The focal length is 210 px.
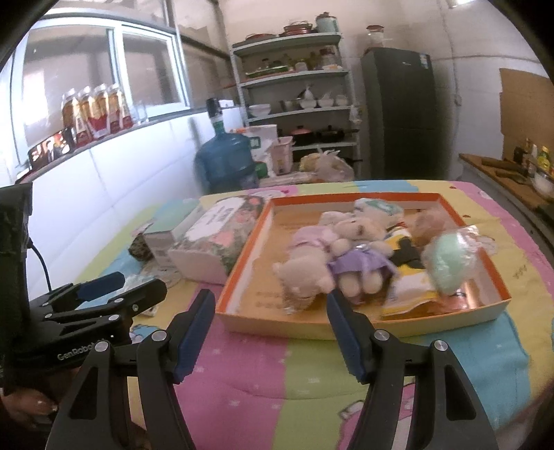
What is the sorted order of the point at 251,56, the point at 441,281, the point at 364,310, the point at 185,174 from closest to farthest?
the point at 441,281
the point at 364,310
the point at 185,174
the point at 251,56

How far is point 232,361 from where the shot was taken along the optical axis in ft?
0.550

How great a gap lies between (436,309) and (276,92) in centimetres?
220.4

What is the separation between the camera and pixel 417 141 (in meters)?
1.384

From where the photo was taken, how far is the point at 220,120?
89.6 cm

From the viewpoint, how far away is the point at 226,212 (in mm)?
283

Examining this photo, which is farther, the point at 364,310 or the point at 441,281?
the point at 364,310

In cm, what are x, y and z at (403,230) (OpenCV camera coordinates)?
(15.1, -0.8, 21.5)

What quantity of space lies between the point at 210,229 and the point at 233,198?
8.6 centimetres

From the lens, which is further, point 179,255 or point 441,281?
point 179,255

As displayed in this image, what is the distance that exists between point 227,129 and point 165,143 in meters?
0.759

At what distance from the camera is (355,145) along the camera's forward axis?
1.693m

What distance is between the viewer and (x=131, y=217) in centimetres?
56.2

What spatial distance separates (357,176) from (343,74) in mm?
1005

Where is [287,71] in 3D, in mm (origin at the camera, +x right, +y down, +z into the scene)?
(126, -1429, 1438)

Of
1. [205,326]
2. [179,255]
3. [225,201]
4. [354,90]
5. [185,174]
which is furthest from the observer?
[354,90]

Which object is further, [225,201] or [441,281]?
[225,201]

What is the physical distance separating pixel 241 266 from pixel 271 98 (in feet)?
6.940

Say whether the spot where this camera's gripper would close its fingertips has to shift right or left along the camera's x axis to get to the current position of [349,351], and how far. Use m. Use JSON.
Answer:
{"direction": "right", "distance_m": 0.031}

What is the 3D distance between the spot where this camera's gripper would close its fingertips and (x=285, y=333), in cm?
6.5

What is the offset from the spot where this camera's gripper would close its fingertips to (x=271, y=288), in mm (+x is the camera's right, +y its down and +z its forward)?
(-2, 21, 103)

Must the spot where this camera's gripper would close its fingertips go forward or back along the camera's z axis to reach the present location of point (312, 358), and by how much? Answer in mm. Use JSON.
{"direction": "forward", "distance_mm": 28}

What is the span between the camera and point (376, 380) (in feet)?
0.166

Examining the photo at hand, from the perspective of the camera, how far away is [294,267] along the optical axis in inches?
7.79

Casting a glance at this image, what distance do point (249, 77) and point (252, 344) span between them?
201.0 cm

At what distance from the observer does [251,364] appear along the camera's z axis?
0.532ft

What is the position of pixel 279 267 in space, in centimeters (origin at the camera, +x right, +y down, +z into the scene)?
(0.7, 2.9, 20.4)
